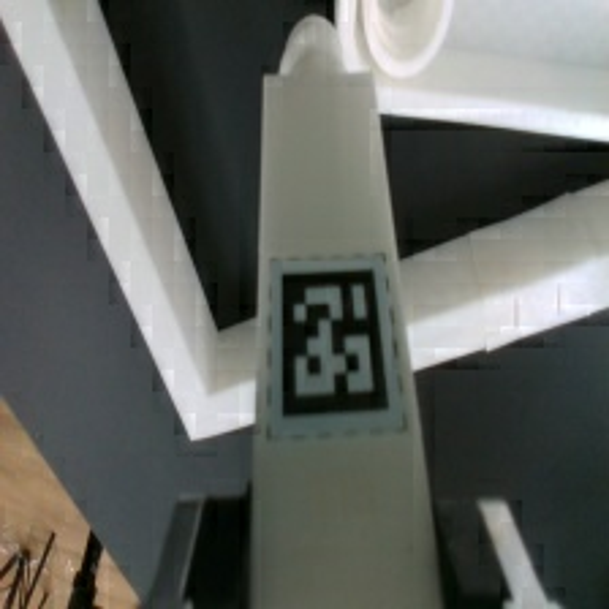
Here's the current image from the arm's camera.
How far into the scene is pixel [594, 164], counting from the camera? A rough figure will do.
0.22 m
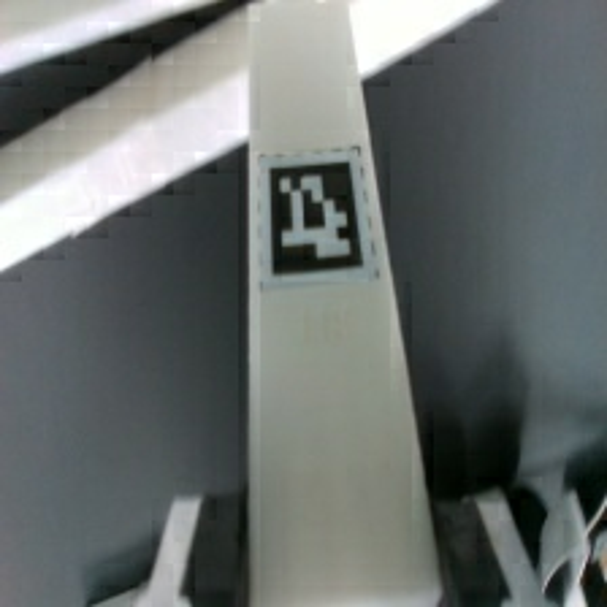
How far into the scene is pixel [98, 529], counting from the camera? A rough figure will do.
0.40 m
